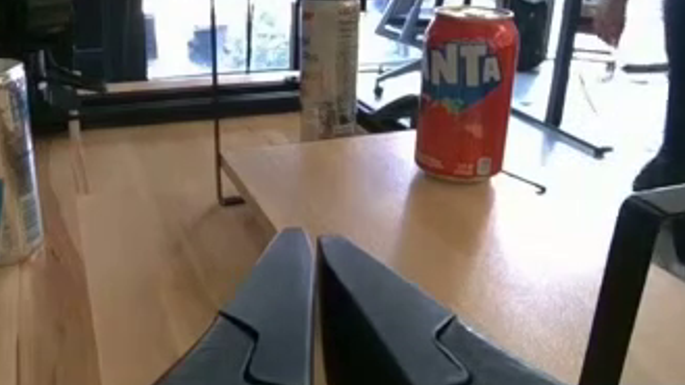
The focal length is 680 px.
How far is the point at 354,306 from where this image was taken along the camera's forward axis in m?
0.080

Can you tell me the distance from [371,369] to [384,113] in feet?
2.172

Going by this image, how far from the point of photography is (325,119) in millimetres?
664

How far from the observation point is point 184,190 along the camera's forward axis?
0.588 m

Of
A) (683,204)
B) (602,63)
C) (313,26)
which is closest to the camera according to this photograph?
(683,204)

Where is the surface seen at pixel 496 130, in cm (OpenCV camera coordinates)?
(10.8, -4.5, 49.8)

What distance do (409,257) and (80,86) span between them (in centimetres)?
49.0

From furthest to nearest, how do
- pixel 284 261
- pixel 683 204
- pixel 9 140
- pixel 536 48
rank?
1. pixel 536 48
2. pixel 9 140
3. pixel 683 204
4. pixel 284 261

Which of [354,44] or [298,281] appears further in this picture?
[354,44]

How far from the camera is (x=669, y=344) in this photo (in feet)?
1.156

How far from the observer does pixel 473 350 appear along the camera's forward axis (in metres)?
0.070

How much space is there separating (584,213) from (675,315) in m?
0.121

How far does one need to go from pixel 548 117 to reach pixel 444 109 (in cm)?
326.7

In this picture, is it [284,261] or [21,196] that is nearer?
[284,261]

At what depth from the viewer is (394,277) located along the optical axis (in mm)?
88

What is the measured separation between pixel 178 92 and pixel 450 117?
1.382ft

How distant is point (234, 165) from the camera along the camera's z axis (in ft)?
1.735

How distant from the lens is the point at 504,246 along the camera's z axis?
1.427 feet

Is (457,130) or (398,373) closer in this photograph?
(398,373)

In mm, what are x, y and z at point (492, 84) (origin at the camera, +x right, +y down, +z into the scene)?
(102, -76, 480)

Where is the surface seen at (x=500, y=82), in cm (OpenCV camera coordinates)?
(10.9, -7.8, 48.3)

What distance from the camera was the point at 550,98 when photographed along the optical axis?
3600 mm

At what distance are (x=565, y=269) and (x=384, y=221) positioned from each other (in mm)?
113
